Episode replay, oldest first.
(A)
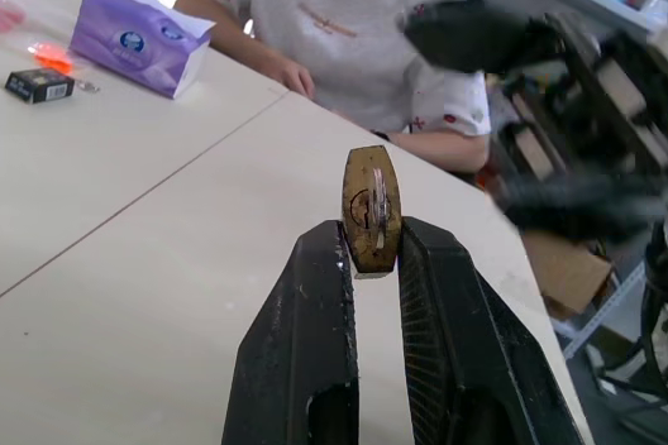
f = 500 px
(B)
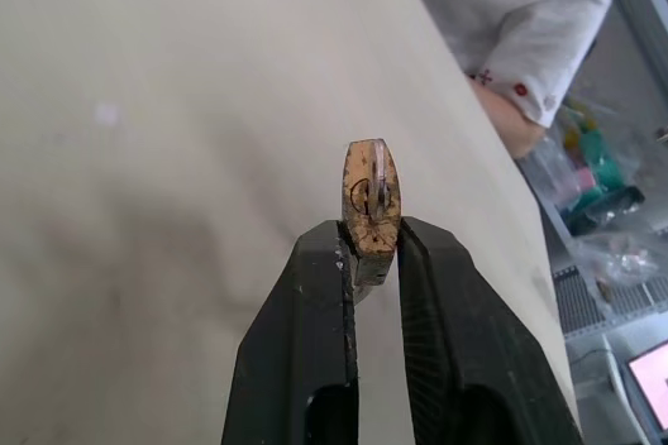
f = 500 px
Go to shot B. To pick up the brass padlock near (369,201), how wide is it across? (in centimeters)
1.1 centimeters

